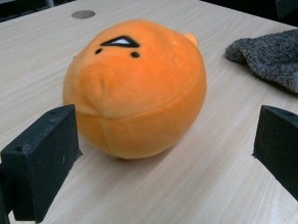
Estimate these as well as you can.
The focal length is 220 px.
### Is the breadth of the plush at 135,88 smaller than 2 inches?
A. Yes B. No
B

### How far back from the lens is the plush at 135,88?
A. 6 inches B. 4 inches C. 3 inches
A

